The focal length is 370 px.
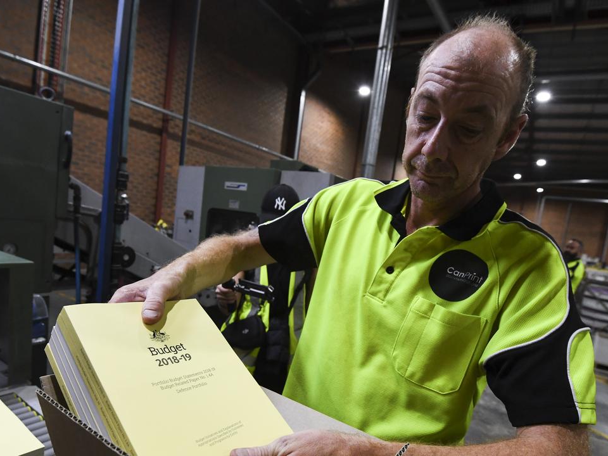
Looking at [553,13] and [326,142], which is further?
[326,142]

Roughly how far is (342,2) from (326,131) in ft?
9.38

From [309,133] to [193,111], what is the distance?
3046 millimetres

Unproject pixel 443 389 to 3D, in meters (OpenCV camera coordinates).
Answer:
(0.32, 0.37, 0.86)

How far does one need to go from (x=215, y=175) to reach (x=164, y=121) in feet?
9.68

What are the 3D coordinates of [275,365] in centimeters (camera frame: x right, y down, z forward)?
(-13, 63, 170)

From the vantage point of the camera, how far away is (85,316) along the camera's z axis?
601mm

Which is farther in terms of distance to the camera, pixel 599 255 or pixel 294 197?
pixel 599 255

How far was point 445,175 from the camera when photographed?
939 mm

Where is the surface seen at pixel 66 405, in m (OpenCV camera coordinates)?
(-0.39, 0.29, 0.59)

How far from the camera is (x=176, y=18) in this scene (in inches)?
226

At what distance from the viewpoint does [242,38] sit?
22.5 ft

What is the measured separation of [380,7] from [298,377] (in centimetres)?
694

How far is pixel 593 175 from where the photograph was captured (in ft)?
42.6

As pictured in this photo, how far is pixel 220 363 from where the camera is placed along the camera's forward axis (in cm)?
72

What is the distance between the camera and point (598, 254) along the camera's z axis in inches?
529

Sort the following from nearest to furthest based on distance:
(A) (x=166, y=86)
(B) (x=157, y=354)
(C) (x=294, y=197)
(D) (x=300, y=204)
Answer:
1. (B) (x=157, y=354)
2. (D) (x=300, y=204)
3. (C) (x=294, y=197)
4. (A) (x=166, y=86)

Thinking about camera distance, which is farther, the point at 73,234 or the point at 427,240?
the point at 73,234

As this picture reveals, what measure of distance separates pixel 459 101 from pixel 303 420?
2.60 ft

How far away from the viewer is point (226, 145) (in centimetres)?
697

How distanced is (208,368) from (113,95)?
213 centimetres

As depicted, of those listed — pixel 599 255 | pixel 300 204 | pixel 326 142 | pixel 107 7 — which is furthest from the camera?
pixel 599 255

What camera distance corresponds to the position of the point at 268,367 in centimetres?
170
